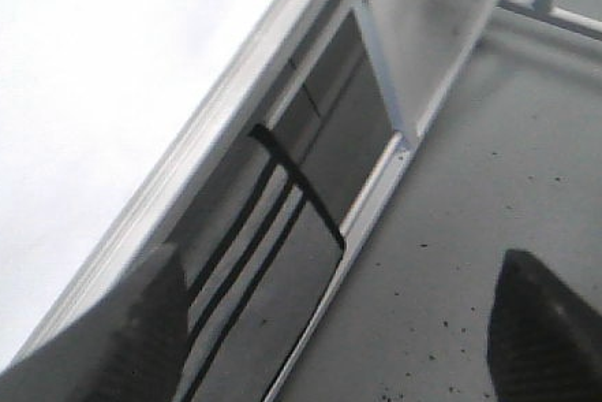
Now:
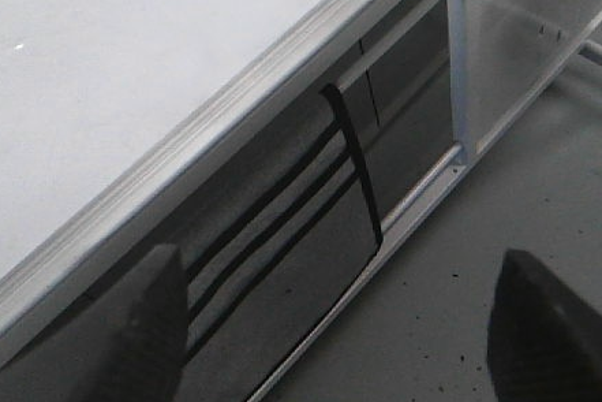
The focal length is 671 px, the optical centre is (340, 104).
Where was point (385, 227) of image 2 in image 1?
[345, 230]
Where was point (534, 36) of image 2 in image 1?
[446, 15]
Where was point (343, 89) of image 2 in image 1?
[272, 125]
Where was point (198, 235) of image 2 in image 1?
hidden
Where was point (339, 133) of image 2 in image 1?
[278, 167]
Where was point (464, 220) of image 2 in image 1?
[421, 191]
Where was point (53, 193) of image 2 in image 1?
[1, 325]
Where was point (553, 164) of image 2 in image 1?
[493, 118]
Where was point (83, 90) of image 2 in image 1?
[7, 217]
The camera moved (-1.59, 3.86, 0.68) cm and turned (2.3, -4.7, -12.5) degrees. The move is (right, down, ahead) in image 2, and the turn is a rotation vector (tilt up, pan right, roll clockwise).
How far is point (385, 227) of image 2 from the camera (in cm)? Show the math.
In image 1: (345, 230)
Lens distortion: small
With the camera's turn undone = (345, 230) rotated by (-2.3, 4.7, 12.5) degrees = (369, 262)
Parallax in y = 262 - 227 = 35 px
Pixels from centre = 262 - 104 = 158 px
Depth = (focal length × move down - pixels from centre × move ahead) / parallax = (671 × 3.86 - 158 × 0.68) / 35 = (2590.06 - 107.44) / 35 = 2482.62 / 35 = 70.9 cm
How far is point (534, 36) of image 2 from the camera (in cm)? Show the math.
In image 1: (446, 15)
Lens distortion: small
With the camera's turn undone = (446, 15) rotated by (-2.3, 4.7, 12.5) degrees = (517, 72)
Parallax in y = 72 - 36 = 36 px
Pixels from centre = 72 - 104 = -32 px
Depth = (focal length × move down - pixels from centre × move ahead) / parallax = (671 × 3.86 - (-32) × 0.68) / 36 = (2590.06 - (-21.76)) / 36 = 2611.82 / 36 = 72.6 cm
